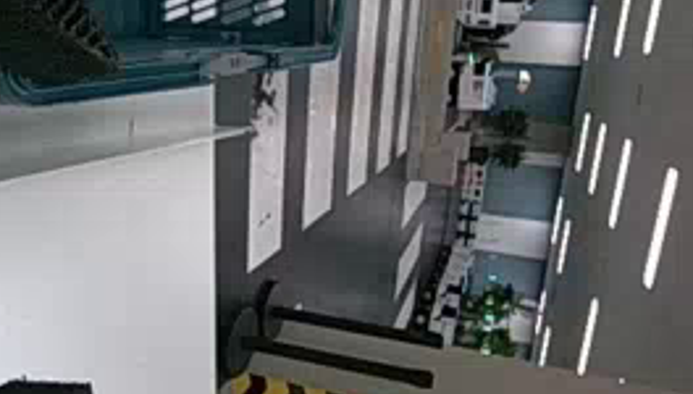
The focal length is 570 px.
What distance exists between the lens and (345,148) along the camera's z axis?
3471 mm

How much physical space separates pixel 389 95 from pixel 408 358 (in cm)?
208.7

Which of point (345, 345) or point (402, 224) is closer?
point (345, 345)

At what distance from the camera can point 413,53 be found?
16.054 ft

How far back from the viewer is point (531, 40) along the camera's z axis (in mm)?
11142

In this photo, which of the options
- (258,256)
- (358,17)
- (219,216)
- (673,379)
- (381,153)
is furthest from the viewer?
(673,379)

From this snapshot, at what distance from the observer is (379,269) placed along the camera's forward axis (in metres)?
4.908

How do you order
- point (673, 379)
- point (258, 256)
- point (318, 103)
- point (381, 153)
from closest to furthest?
point (258, 256) → point (318, 103) → point (381, 153) → point (673, 379)

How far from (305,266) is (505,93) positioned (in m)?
9.073

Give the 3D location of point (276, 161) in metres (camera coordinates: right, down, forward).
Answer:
(-0.314, -0.156, 2.528)

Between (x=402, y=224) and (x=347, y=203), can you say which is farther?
(x=402, y=224)

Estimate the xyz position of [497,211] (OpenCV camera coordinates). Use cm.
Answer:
(293.2, 29.4, 1142.7)

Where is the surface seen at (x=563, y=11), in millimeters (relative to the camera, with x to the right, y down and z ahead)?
(4018, -3459, 11063)

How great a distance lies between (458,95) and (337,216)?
4.414 metres

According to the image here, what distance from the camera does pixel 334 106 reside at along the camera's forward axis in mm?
3150

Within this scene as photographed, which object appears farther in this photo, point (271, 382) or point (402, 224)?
point (402, 224)

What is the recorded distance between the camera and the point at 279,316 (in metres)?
2.706

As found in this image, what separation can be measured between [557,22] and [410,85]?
7350 millimetres

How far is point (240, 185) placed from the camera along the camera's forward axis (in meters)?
2.210

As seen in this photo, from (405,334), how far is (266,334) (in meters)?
0.661

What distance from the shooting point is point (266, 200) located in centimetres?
246.6

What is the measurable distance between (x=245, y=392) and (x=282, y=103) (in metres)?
1.311

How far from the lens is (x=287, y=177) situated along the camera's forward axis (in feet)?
8.737
